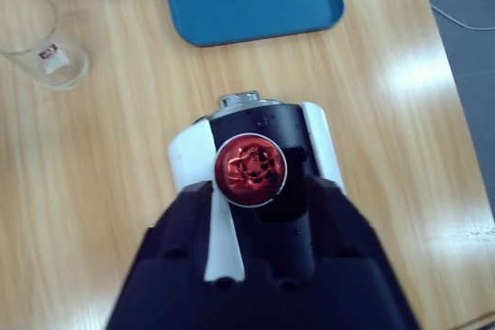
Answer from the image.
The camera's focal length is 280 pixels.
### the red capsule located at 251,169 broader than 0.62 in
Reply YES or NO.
YES.

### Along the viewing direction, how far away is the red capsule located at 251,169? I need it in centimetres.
I'd say 12.1 cm.

